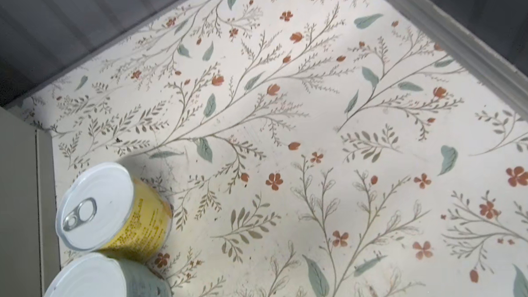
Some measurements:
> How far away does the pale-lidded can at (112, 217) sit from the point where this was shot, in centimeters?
25 cm.
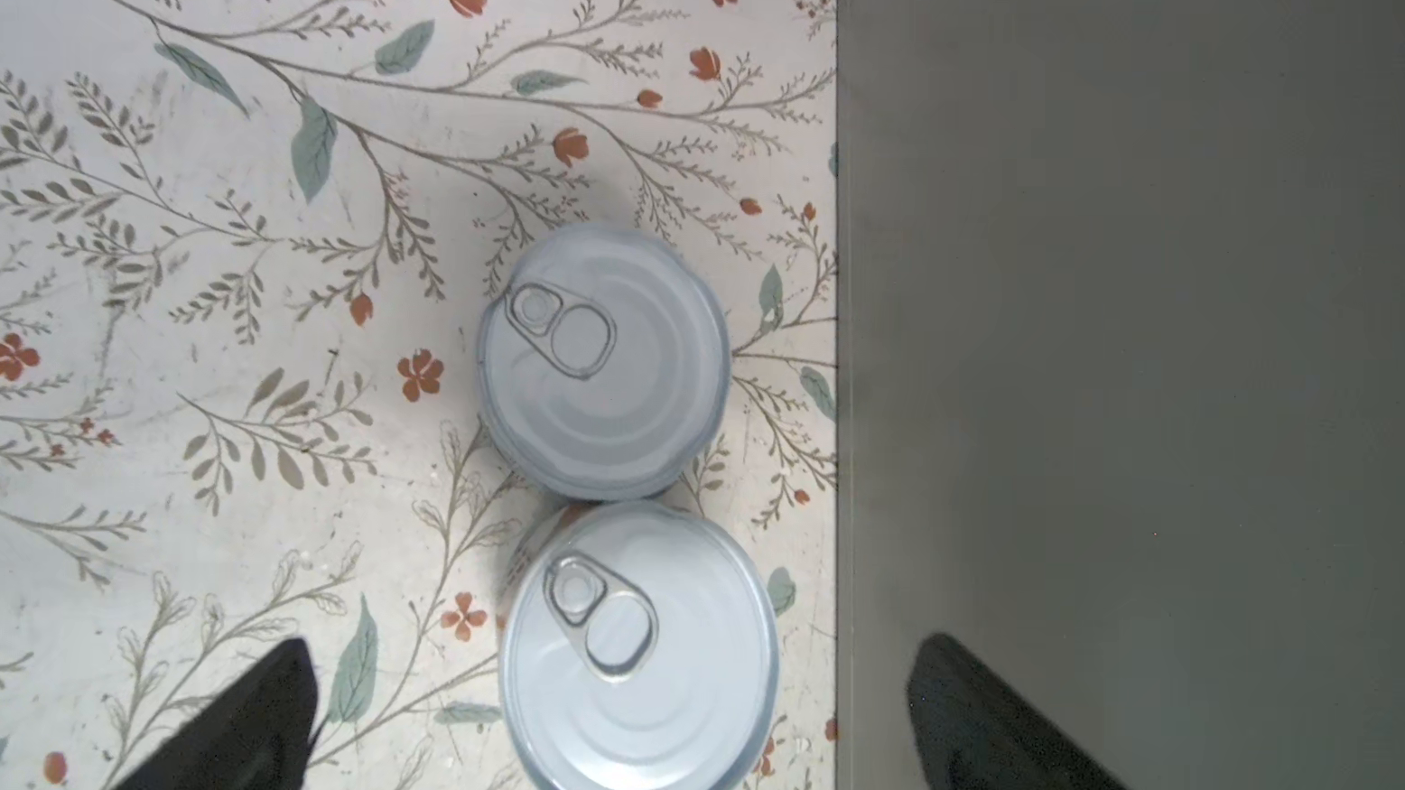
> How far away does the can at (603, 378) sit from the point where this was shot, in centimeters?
17 cm.
